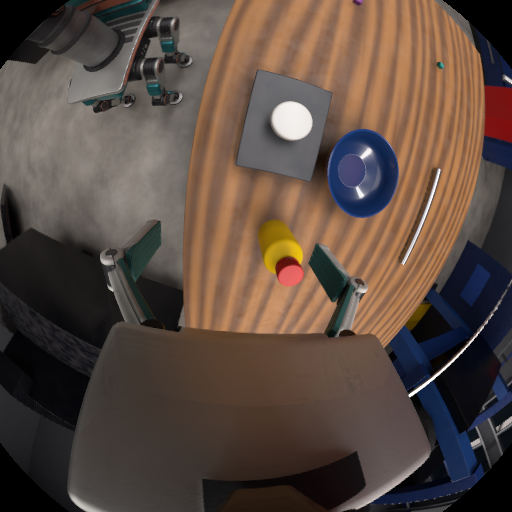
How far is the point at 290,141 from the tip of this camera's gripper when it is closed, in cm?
18.4

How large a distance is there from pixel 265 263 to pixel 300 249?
5.4 cm

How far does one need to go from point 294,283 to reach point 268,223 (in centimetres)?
12.4

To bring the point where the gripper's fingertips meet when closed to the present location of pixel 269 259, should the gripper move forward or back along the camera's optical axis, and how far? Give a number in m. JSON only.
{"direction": "forward", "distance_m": 0.093}

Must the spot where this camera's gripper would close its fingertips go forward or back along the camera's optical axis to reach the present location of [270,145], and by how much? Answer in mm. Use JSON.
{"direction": "forward", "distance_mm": 73}

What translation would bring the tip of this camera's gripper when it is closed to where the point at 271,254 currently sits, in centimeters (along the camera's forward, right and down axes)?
(9.0, 3.6, 1.0)

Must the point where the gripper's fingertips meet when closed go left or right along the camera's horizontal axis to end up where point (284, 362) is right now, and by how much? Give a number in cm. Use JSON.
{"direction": "right", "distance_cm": 2.3}

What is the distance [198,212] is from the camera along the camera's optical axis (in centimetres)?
31.6

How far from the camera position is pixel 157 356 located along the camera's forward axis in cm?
4.0

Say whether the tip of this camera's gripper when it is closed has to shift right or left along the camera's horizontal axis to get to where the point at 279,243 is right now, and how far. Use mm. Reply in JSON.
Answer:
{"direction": "right", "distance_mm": 47}

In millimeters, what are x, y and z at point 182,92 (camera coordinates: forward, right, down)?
(764, -428, -951)

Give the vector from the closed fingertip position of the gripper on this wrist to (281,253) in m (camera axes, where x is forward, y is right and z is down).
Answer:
(0.084, 0.049, 0.009)

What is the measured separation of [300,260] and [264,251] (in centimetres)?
5.4

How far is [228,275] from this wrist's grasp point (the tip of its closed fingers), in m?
0.226

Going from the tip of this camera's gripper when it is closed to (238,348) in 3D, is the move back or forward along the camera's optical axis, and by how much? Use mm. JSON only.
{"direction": "back", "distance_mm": 123}

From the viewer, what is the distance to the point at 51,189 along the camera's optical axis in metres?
0.857

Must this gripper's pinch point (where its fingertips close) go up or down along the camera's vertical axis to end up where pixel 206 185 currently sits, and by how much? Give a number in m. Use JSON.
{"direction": "up", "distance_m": 0.104}

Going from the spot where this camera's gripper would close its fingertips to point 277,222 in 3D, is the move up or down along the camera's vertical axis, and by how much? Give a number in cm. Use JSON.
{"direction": "up", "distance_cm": 4.5}

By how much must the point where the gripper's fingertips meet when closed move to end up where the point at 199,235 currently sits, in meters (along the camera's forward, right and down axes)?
(0.166, -0.088, -0.025)

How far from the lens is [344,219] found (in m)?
0.347
